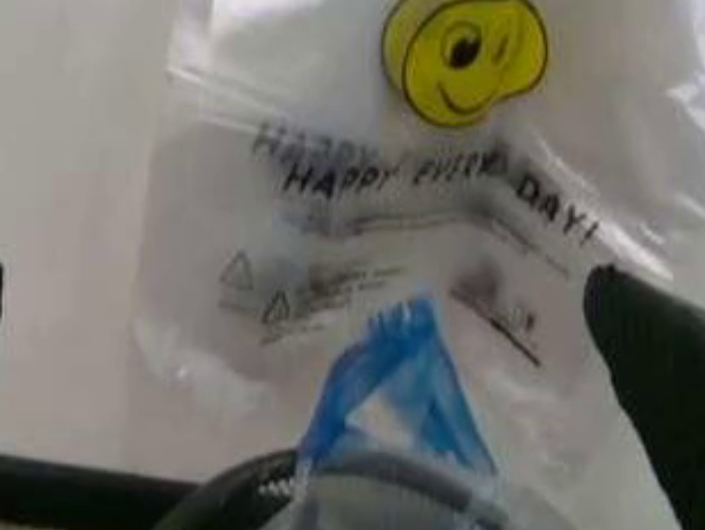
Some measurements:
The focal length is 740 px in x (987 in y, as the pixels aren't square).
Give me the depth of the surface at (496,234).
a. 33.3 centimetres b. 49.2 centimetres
b.
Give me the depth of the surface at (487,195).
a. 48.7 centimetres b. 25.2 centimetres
a.
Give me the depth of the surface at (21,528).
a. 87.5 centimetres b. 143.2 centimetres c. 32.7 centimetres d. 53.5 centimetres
d.
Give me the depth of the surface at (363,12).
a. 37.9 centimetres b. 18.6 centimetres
a.
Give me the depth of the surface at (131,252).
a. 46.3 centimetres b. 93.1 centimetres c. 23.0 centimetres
a.
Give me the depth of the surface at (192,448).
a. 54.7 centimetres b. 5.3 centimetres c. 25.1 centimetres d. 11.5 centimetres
a.
